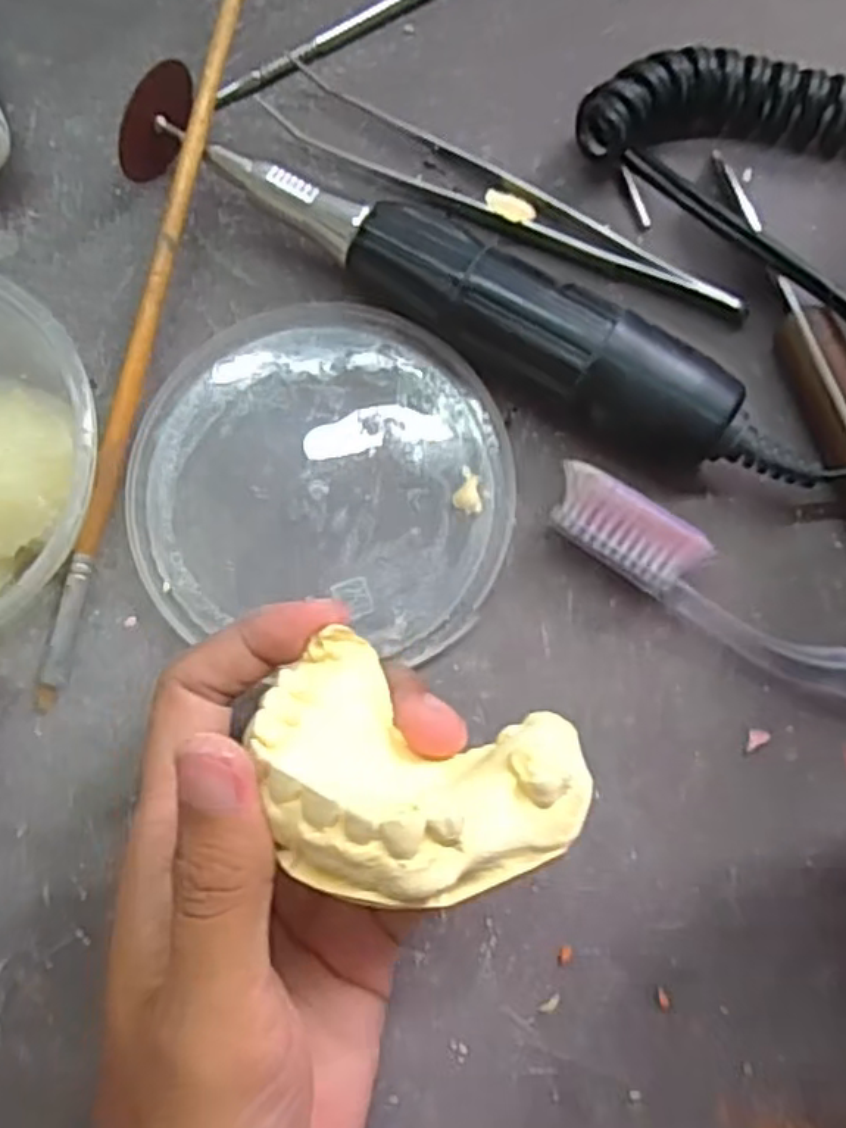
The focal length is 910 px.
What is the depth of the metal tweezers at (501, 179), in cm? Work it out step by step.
Edge pixels: (294, 74), (748, 311)
Real size across the line of sight ≈ 14.3 cm
Size in the image = √((748 − 294)² + (311 − 74)²) = 512 px
Distance = focal length × real size ÷ size in the image = 910 × 14.3 ÷ 512 = 25.4 cm
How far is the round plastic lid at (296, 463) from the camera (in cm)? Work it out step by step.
Edge pixels: (123, 497), (518, 497)
Real size across the line of sight ≈ 10.9 cm
Size in the image = 518 − 123 = 395 px
Distance = focal length × real size ÷ size in the image = 910 × 10.9 ÷ 395 = 25.1 cm
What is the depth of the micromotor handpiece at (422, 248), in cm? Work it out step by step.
Edge pixels: (130, 102), (741, 410)
Real size across the line of sight ≈ 18.3 cm
Size in the image = √((741 − 130)² + (410 − 102)²) = 684 px
Distance = focal length × real size ÷ size in the image = 910 × 18.3 ÷ 684 = 24.3 cm
